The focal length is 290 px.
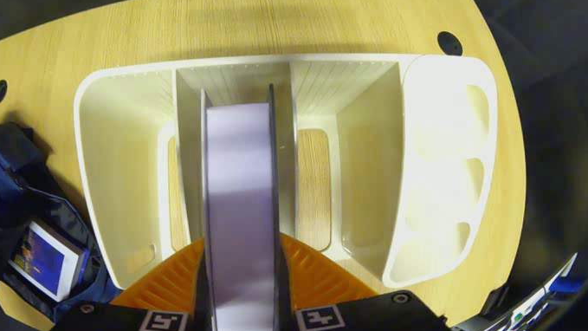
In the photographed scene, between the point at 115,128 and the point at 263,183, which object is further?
the point at 115,128

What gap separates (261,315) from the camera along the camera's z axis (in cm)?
12.1

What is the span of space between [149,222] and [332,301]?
0.295 meters

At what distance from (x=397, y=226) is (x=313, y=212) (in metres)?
0.157

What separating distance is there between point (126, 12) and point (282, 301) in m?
0.455

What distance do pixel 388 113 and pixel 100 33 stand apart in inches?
16.35

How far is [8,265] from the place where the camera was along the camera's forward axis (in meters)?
0.245

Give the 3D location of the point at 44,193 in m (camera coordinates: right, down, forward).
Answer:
(-0.311, 0.052, 0.260)

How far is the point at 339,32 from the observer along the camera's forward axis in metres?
0.359

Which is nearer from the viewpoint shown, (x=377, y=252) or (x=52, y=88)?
(x=377, y=252)

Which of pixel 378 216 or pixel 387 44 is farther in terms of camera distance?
pixel 387 44

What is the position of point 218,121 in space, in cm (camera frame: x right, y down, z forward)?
(-3.3, -2.2, 12.3)

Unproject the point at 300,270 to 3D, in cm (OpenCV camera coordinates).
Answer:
(0.5, 5.1, 11.5)

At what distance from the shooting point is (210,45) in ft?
1.109

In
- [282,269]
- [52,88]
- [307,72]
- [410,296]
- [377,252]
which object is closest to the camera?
[410,296]

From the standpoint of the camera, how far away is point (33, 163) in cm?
26.2

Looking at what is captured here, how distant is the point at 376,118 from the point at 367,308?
0.622 ft

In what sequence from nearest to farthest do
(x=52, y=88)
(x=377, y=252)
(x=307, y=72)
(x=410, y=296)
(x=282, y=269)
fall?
(x=410, y=296) → (x=282, y=269) → (x=307, y=72) → (x=377, y=252) → (x=52, y=88)

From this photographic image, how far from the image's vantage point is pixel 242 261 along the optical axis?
0.411 ft

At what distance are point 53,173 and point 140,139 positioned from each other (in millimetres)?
195

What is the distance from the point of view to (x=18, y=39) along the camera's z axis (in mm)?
282

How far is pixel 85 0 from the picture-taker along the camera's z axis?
0.266 metres

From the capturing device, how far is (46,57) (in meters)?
0.301
